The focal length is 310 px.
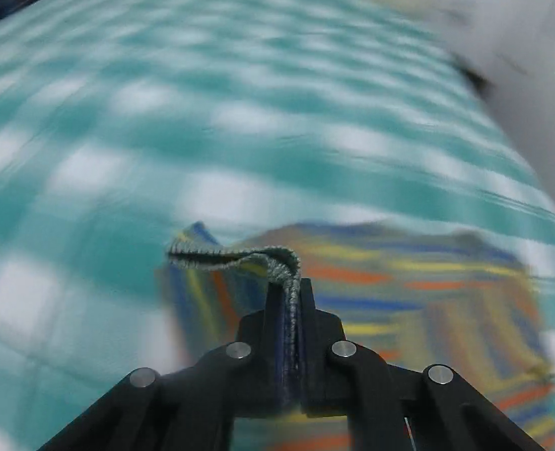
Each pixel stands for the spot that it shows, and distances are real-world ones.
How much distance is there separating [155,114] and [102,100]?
99 millimetres

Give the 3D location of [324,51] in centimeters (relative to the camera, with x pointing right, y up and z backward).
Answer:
(12.6, 47.7, -74.9)

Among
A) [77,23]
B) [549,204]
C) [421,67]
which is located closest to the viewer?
[549,204]

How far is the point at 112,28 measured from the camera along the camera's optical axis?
588 mm

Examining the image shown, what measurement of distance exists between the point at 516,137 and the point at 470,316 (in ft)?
5.093

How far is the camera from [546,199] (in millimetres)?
517

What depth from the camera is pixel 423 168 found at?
0.448 m

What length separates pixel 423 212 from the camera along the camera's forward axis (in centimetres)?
38.8

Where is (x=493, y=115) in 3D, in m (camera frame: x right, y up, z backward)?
(1.294, 0.645, -1.446)

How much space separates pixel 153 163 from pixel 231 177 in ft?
0.308

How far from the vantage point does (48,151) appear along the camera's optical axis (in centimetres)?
30.5

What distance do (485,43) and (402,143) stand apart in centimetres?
171.4

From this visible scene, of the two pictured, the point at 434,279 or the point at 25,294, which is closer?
the point at 25,294

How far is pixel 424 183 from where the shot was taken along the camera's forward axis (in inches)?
16.62

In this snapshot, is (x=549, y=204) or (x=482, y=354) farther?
(x=549, y=204)

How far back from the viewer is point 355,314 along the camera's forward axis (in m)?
0.280

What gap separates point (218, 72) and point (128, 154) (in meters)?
0.277

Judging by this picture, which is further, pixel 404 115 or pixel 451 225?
pixel 404 115

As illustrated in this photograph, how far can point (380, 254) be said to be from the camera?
330 mm

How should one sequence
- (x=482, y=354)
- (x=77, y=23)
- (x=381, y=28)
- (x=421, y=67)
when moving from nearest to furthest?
(x=482, y=354)
(x=77, y=23)
(x=421, y=67)
(x=381, y=28)

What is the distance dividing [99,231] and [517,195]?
693mm

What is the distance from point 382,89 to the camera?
0.635 metres

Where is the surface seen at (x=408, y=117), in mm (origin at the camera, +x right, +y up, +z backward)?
(265, 217, -563)
